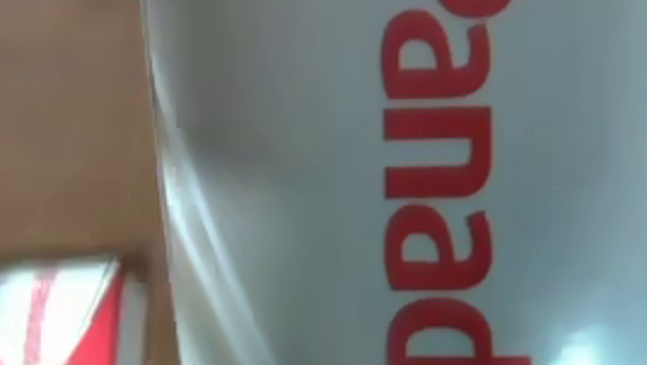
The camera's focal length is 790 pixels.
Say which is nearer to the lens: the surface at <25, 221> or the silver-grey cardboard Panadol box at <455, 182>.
the silver-grey cardboard Panadol box at <455, 182>
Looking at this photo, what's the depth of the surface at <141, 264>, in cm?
32.4cm
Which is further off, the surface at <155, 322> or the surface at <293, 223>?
the surface at <155, 322>
